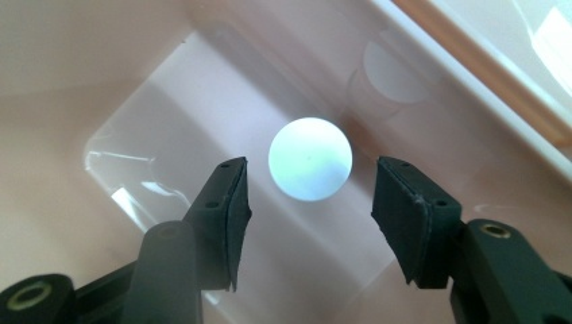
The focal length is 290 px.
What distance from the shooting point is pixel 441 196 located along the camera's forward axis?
74mm

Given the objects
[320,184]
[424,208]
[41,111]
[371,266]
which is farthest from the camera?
[371,266]

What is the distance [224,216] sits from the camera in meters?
0.072

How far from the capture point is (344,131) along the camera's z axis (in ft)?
0.636

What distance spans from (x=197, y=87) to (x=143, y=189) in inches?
3.16

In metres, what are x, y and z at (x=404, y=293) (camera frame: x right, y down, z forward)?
(0.077, 0.086, 0.190)

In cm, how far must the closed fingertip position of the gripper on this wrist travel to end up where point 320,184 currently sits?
2.7

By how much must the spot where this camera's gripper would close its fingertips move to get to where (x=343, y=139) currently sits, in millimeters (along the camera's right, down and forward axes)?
(19, -17, 26)

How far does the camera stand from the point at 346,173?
0.137m

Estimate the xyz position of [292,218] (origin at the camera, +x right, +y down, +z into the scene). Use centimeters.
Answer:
(0.4, 3.8, 19.6)

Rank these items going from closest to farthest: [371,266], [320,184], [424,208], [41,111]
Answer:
[424,208]
[320,184]
[41,111]
[371,266]

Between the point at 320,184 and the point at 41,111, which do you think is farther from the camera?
the point at 41,111

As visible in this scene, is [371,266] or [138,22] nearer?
[138,22]

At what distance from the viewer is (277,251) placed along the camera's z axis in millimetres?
196

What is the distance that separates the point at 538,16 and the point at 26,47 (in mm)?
291

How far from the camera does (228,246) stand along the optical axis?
0.244 feet

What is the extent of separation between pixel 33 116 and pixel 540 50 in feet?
1.005

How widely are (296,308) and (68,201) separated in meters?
0.157

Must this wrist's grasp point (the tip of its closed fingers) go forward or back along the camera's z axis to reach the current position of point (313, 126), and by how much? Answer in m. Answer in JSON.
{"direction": "forward", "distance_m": 0.027}

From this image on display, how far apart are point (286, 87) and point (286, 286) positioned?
13.4 cm

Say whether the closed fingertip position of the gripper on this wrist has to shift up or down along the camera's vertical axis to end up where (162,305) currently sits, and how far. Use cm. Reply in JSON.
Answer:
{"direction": "down", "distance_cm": 1.8}

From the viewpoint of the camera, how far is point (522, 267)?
0.182ft

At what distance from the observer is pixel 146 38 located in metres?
0.182

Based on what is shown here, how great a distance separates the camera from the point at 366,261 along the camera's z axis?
0.633 feet

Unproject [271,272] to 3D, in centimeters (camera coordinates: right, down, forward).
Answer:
(-0.9, 7.4, 19.7)

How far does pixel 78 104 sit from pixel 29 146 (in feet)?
0.115

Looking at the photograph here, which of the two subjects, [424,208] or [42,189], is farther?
[42,189]
